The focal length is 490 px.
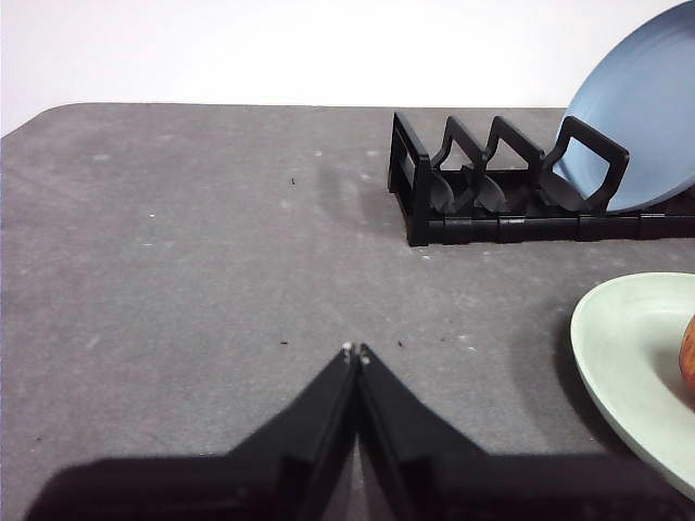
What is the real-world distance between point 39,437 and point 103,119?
20.59 inches

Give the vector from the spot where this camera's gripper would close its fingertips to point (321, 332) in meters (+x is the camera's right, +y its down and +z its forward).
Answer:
(-0.022, 0.019, 0.182)

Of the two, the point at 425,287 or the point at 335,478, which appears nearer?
the point at 335,478

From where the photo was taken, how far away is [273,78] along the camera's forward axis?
72.8cm

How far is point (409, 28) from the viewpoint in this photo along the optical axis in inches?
27.85

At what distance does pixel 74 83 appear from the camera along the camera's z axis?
70.8 cm

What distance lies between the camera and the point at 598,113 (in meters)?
0.494

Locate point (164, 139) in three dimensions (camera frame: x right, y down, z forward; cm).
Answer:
(-23.1, -14.8, 59.9)

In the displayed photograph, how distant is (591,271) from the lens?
1.276 ft

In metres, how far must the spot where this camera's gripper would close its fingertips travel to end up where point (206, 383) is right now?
0.170

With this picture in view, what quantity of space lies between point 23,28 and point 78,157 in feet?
0.929

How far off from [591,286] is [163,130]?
1.718 ft

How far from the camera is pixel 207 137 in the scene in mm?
612

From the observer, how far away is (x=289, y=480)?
0.192ft

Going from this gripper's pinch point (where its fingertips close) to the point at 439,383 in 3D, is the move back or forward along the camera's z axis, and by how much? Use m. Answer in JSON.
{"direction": "forward", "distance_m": 0.151}

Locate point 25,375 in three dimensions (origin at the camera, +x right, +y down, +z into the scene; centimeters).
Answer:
(-18.4, 6.3, 27.5)

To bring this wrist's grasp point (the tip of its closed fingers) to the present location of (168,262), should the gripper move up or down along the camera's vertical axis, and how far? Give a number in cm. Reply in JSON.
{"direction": "up", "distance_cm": 2.6}

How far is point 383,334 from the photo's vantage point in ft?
1.037

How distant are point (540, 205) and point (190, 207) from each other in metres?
0.323

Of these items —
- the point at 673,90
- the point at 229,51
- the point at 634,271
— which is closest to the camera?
the point at 634,271

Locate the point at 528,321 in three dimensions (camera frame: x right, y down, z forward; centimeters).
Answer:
(11.7, 4.1, 33.4)

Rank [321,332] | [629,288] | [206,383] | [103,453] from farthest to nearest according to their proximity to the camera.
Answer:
[629,288], [321,332], [206,383], [103,453]

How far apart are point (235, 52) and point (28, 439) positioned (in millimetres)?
604

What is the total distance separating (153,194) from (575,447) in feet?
1.329

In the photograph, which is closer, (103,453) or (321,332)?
(103,453)

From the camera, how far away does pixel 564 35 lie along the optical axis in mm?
726
